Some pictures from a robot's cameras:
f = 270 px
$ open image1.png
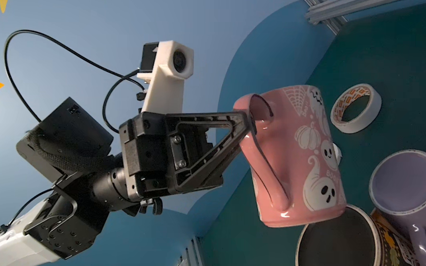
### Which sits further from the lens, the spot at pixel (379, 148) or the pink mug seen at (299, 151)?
The spot at pixel (379, 148).

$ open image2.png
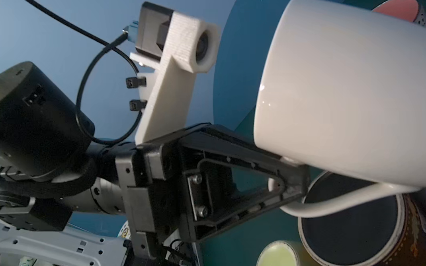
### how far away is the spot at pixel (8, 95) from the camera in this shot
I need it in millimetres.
About 173 millimeters.

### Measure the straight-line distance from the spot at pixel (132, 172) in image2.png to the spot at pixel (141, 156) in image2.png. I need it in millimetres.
About 11 millimeters.

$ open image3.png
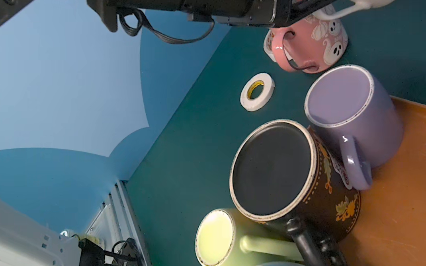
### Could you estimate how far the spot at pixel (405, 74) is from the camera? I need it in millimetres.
About 328 millimeters.

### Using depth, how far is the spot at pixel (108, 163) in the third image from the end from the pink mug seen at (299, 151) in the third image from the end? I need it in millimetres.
About 187 millimeters.

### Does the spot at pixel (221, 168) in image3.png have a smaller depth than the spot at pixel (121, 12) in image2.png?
Yes.

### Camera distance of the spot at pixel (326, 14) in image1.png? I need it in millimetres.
About 688 millimeters.

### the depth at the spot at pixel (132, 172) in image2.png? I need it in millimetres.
About 180 millimeters.

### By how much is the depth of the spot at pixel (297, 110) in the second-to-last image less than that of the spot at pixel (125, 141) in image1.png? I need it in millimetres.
101 millimeters.

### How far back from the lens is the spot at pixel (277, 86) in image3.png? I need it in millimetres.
About 486 millimeters.

